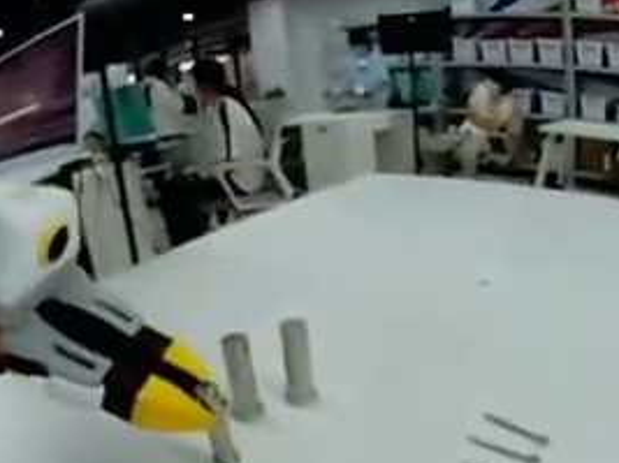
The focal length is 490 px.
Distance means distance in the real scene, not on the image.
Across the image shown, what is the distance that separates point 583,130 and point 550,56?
2240 millimetres

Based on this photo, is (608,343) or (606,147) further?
(606,147)

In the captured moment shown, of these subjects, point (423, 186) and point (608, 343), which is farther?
point (423, 186)

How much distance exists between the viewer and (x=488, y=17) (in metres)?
4.91

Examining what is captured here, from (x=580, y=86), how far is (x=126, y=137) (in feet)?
14.63

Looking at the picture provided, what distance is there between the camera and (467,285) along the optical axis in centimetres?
54.2

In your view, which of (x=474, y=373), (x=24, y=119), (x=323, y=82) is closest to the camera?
(x=474, y=373)

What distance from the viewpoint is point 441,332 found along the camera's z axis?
1.446 ft

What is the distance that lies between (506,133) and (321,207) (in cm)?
371.8

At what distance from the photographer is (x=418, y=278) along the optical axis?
573 millimetres

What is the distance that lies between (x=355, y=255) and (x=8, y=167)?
0.68 m

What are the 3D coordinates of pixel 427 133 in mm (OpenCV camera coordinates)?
(1127, -967, 4576)

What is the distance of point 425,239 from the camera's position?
2.330 feet

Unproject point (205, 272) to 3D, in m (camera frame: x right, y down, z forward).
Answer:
(-0.142, 0.054, 0.661)

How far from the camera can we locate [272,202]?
8.442ft

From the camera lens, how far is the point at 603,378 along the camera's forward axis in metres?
0.34

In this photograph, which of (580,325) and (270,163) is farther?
(270,163)

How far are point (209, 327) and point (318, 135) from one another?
3.36m

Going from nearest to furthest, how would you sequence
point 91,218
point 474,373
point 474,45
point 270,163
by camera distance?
point 474,373
point 91,218
point 270,163
point 474,45

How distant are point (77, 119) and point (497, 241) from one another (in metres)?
0.67

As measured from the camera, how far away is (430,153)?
436.0 cm

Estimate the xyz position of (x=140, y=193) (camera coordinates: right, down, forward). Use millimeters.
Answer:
(-806, -203, 2273)

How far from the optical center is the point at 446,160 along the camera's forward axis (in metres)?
4.32
